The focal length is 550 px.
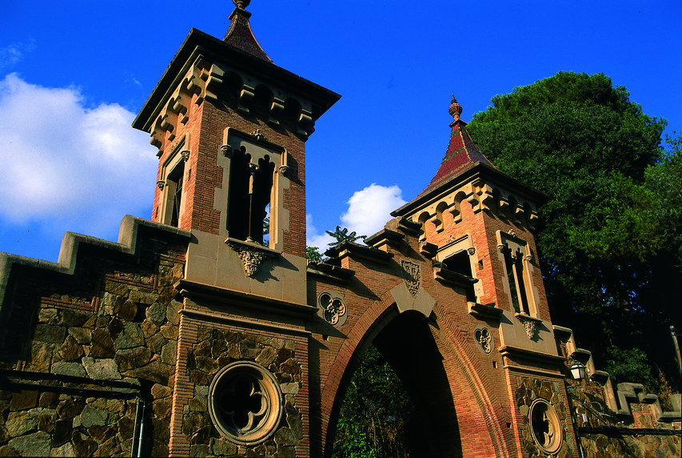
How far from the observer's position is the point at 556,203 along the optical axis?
79.3 feet

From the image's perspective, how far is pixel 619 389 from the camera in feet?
55.0

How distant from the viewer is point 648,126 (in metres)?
28.1

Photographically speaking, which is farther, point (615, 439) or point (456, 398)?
point (615, 439)

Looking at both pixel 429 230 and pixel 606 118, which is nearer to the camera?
pixel 429 230

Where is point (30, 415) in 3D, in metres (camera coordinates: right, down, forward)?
(-3.97, 2.39, 7.04)

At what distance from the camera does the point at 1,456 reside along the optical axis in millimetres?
6645

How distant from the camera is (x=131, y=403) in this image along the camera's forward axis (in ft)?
25.7

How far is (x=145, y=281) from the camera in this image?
8781 mm

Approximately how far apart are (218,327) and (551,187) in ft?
64.7

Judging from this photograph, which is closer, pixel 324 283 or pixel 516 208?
pixel 324 283

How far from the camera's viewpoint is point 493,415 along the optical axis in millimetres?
12680

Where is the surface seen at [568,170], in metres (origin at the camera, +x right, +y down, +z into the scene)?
(10.47, -2.67, 25.38)

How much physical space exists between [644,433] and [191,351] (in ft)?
46.2

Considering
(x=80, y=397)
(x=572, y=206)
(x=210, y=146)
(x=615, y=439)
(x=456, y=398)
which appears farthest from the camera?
(x=572, y=206)

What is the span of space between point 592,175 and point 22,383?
2444 cm

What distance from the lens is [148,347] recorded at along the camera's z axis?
8.32 meters

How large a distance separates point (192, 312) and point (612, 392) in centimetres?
1330

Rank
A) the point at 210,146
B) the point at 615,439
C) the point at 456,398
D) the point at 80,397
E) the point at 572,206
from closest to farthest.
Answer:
the point at 80,397
the point at 210,146
the point at 456,398
the point at 615,439
the point at 572,206

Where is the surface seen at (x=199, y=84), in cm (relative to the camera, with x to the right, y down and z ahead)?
(-284, -290, 1105)

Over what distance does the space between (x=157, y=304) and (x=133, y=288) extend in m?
0.43

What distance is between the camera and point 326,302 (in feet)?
35.6

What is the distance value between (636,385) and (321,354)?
11885 millimetres
